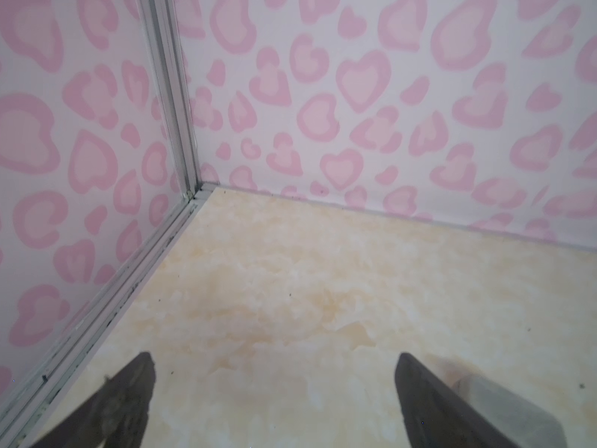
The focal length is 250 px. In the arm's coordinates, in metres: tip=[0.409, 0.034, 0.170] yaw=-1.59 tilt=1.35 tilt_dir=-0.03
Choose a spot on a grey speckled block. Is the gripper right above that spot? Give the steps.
Grey speckled block: pixel (529, 425)
Going straight down, the gripper lands: below the image
Offset right in the image ≈ 0.208 m
Offset up in the image ≈ 0.015 m
Image right, in the arm's axes = (cos(yaw), sin(yaw)) = (cos(-1.59), sin(-1.59)) = (-0.019, -1.000)
Image up, in the arm's axes = (-sin(yaw), cos(yaw)) = (1.000, -0.019)
Move = offset right × image right + offset up × image up = 0.208 × (-0.019, -1.000) + 0.015 × (1.000, -0.019) = (0.011, -0.208) m
Target = tip + move = (0.409, 0.034) + (0.011, -0.208) = (0.420, -0.174) m
Distance to move = √(0.011² + (-0.208)²) = 0.208 m
Lined up (within 0.02 m)? 0.208 ≥ 0.02, so no
